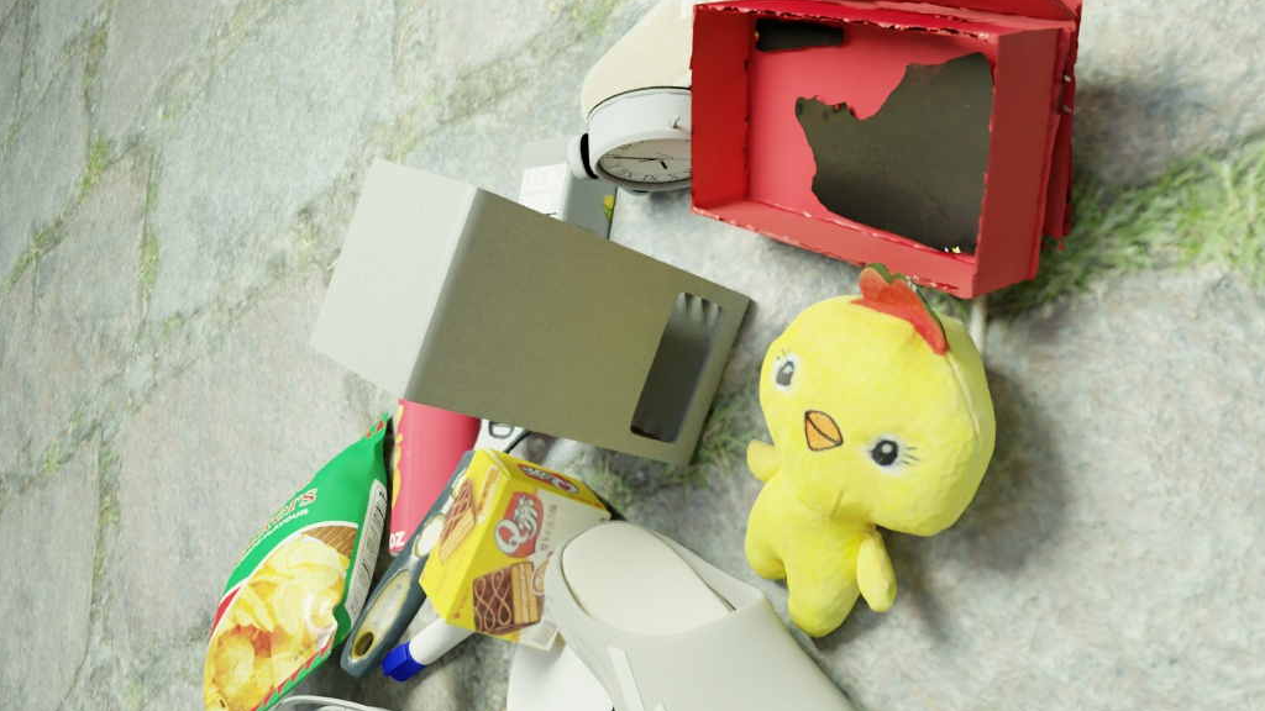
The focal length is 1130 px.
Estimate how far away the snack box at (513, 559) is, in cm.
75.3
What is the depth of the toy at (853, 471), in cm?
58.8
